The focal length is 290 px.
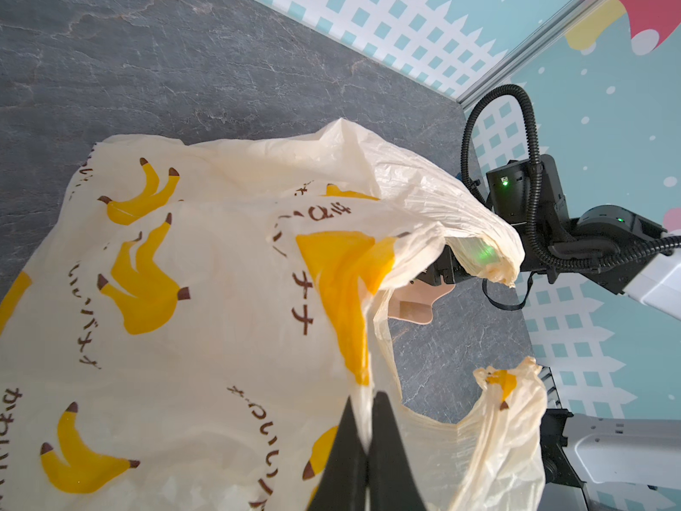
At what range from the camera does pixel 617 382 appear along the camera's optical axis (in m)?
0.567

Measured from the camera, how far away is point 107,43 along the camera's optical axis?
34.8cm

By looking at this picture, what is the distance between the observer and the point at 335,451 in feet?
0.232

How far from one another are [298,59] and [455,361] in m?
0.574

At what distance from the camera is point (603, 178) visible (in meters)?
0.572

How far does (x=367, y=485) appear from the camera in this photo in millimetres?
70

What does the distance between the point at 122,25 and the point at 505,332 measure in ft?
2.624

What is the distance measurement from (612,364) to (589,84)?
0.577 meters

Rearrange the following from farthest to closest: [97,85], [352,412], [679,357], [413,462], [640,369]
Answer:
[640,369] > [679,357] > [97,85] > [413,462] > [352,412]

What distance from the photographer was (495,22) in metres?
0.620

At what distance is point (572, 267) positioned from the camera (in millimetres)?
267

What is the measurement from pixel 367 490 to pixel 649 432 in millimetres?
451

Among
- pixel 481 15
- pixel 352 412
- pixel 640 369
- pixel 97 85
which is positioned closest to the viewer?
pixel 352 412

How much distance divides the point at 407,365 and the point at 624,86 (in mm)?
694

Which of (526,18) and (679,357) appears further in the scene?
(526,18)

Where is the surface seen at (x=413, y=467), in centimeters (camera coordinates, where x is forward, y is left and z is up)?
(14.4, -3.7, -9.9)

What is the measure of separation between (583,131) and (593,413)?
0.594 meters

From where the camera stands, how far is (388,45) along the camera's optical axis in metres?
0.644

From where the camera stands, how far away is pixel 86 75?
0.329 m

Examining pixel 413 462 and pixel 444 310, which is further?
pixel 444 310

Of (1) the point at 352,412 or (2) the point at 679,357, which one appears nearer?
(1) the point at 352,412

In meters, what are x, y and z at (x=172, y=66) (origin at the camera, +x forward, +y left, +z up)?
(0.381, 0.213, 0.226)

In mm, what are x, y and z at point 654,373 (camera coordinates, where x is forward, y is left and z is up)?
(519, -618, -218)
